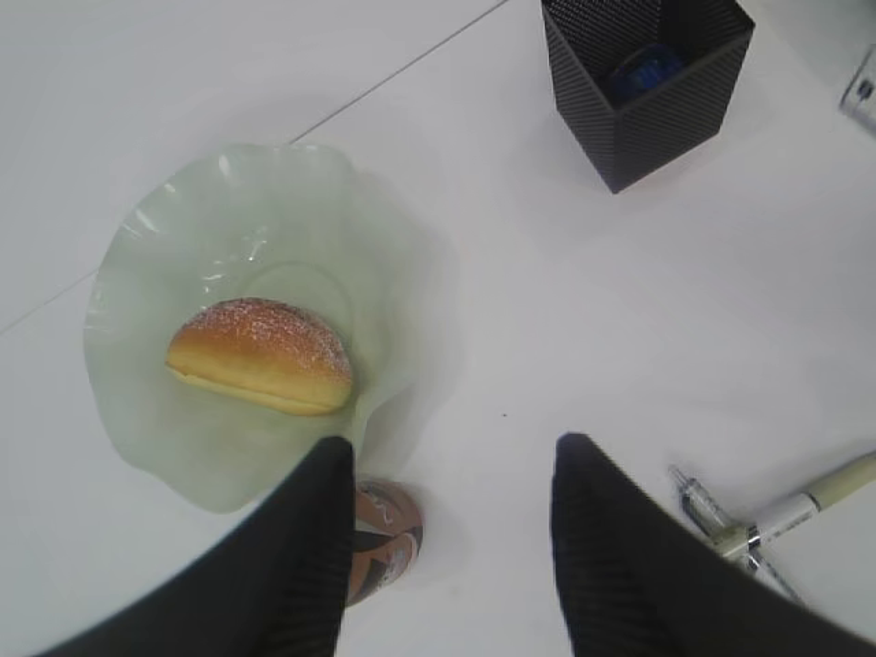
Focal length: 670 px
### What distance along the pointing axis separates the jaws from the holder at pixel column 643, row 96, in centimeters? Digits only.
22.0

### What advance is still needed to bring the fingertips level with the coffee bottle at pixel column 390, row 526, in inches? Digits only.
7.0

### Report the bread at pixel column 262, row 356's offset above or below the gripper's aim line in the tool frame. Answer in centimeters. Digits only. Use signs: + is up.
-8.9

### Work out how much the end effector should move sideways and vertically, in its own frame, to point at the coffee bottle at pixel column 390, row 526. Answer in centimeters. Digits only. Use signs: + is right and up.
[-2.8, -15.3]

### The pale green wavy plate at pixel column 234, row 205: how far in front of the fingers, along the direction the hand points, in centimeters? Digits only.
33.0

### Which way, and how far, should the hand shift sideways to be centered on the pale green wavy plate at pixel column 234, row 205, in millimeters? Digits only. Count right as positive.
-137

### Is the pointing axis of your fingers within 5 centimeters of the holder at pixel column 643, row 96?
no

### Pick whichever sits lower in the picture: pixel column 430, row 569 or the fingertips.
pixel column 430, row 569

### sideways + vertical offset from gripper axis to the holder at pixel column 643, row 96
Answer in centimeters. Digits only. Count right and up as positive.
[8.9, 5.1]

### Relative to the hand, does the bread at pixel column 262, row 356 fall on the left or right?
left

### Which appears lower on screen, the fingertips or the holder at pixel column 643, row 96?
the fingertips

